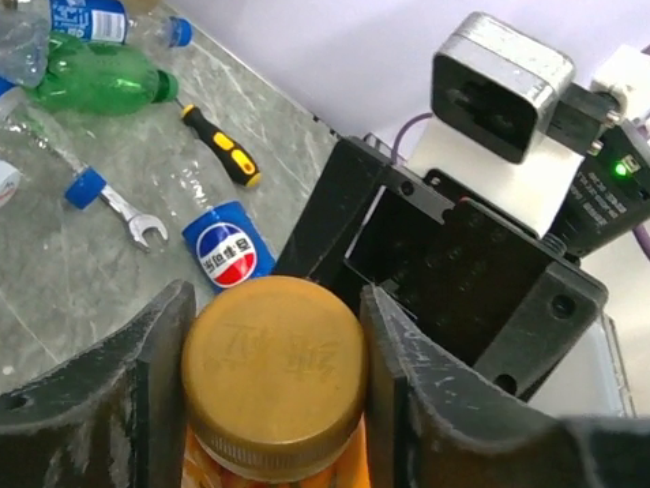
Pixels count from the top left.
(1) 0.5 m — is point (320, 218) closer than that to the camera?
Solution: yes
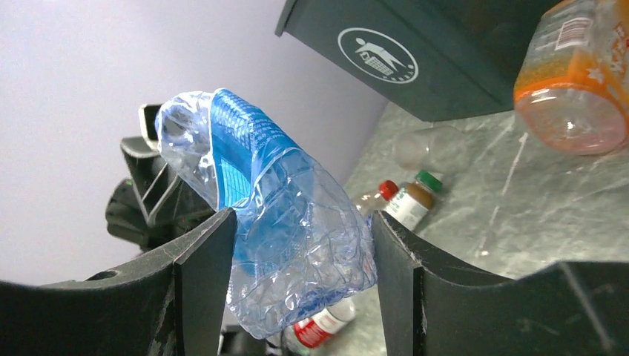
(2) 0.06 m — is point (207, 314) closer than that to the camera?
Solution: no
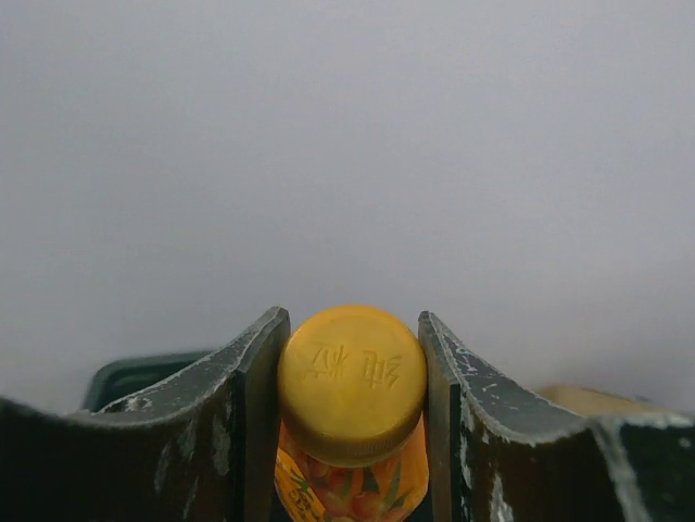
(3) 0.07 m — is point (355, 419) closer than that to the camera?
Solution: no
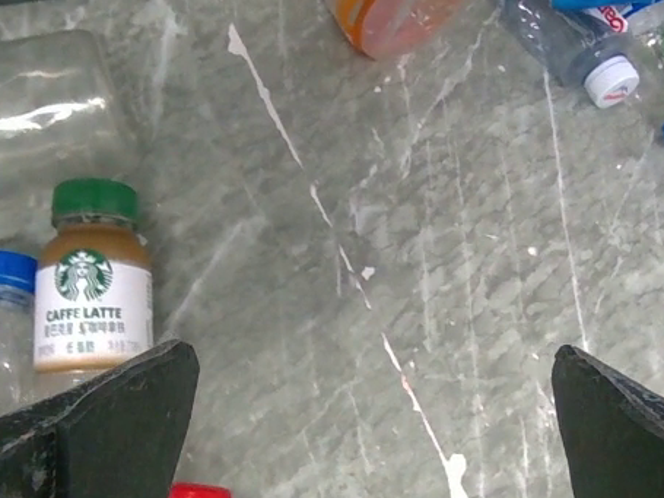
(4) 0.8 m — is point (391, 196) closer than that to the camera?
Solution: yes
